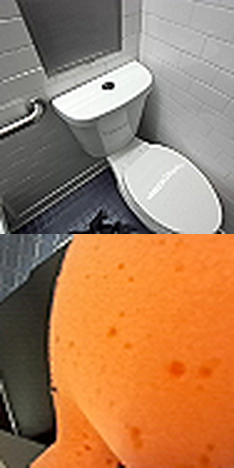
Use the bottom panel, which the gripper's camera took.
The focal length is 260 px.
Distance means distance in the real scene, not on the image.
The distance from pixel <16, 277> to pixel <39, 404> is forty-three centimetres.
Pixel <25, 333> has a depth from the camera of forty-two centimetres.
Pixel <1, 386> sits forty-eight centimetres from the camera.
